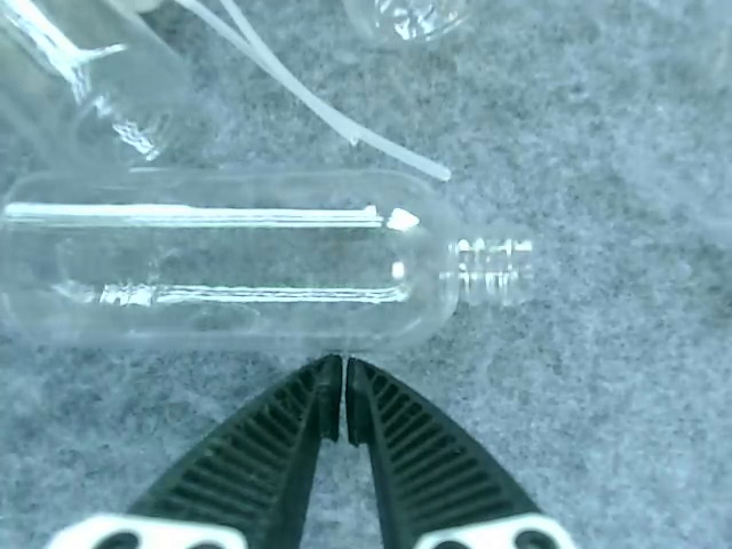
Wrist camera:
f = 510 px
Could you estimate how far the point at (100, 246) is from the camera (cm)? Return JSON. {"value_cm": 13.1}
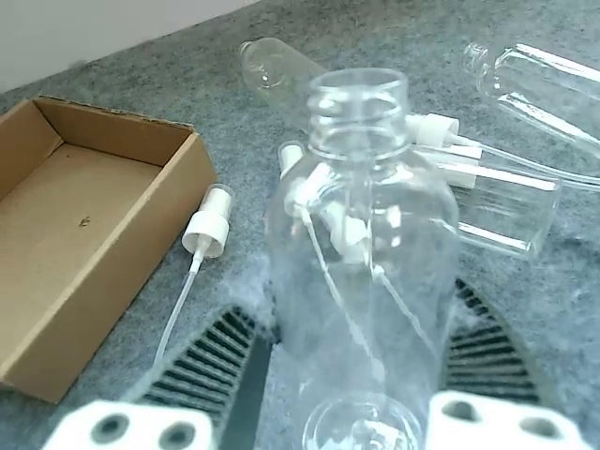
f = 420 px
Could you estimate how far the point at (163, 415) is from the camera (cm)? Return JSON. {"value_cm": 7.7}
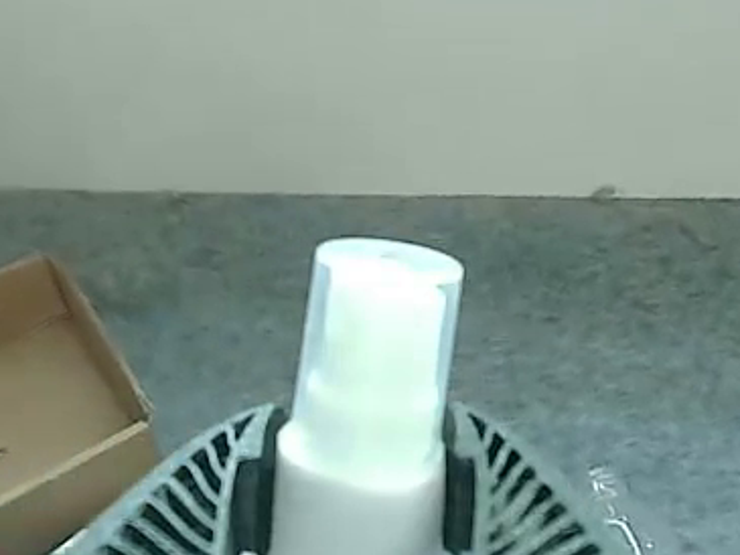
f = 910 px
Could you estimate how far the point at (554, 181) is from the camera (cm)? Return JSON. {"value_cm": 52.1}
